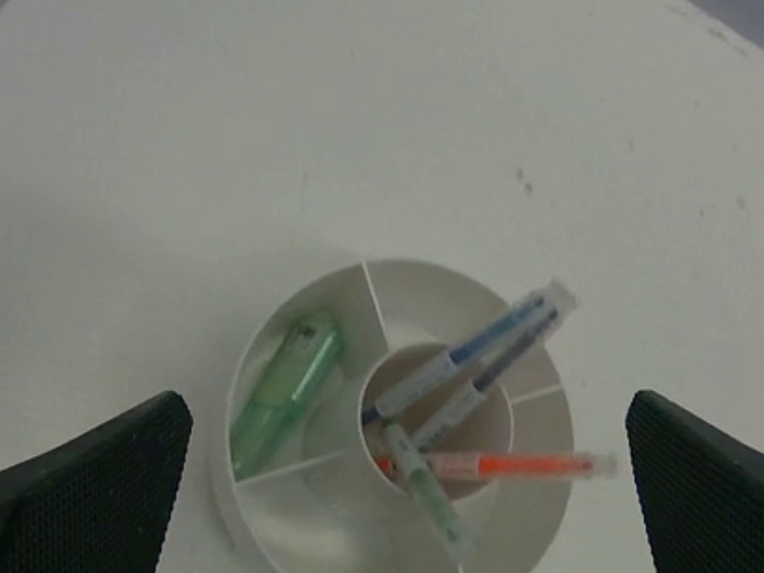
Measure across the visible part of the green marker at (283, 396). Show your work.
Actual size ≈ 2.3 cm
Endpoints: (259, 382), (306, 410)
Size in pixels = √((306 − 259)² + (410 − 382)²) = 55 px
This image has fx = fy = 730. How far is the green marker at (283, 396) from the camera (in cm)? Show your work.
Distance = focal length × actual size / size in pixels = 730 × 2.3 / 55 = 30.5 cm
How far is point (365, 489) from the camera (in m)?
0.281
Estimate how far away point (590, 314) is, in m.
0.458
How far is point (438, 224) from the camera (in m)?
0.436
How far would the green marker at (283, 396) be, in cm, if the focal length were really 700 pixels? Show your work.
Distance = focal length × actual size / size in pixels = 700 × 2.3 / 55 = 29.3 cm
